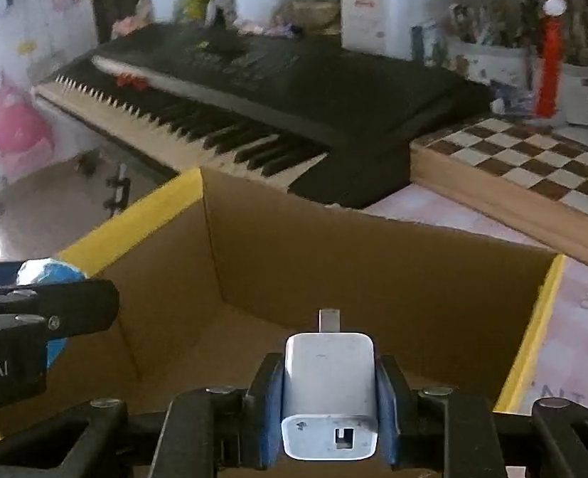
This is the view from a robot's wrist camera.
From this vantage point, how far off is the white charger plug at (330,395)? [centimetres] Round it. Answer: 12 centimeters
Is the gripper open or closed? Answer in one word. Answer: Closed
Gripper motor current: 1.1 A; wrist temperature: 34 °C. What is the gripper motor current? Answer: The gripper motor current is 1.1 A.
What's the range from the camera to the chessboard at (552,174)? [centimetres] Round it. Answer: 45 centimeters
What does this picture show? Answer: A gripper holds a small white device with a metal tip over an open cardboard box, with a keyboard instrument and a checkered board behind it.
Measure the straight-line distance from the white charger plug at (330,395) to the chessboard at (552,174). [centimetres] Round it. Answer: 41 centimeters
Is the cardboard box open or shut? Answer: It is open.
